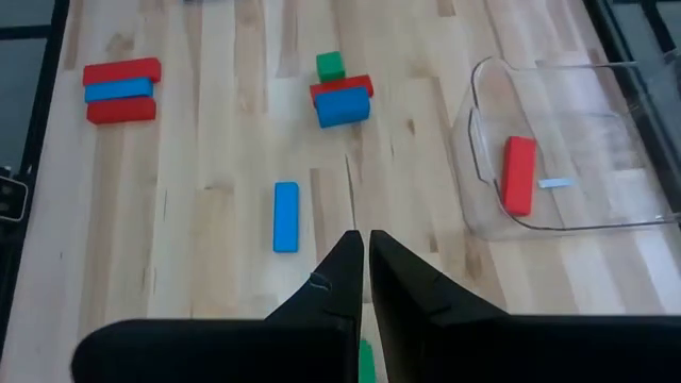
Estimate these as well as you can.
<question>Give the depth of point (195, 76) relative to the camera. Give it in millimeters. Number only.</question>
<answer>443</answer>
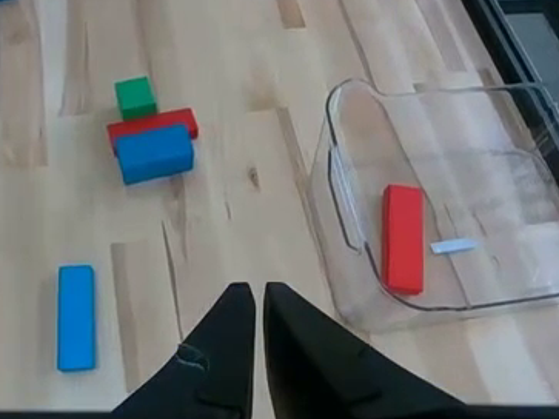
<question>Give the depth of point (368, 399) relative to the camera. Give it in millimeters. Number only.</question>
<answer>62</answer>
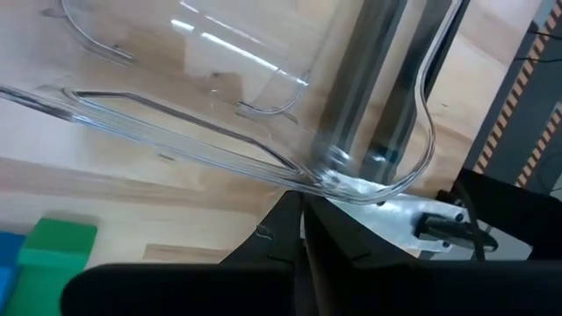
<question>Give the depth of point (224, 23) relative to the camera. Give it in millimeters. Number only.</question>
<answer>171</answer>
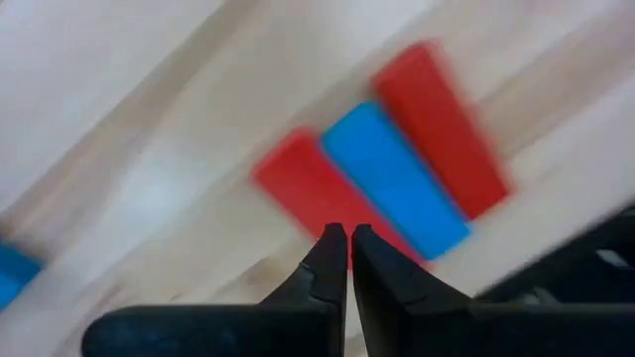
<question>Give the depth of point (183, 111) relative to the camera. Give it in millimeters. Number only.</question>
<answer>125</answer>
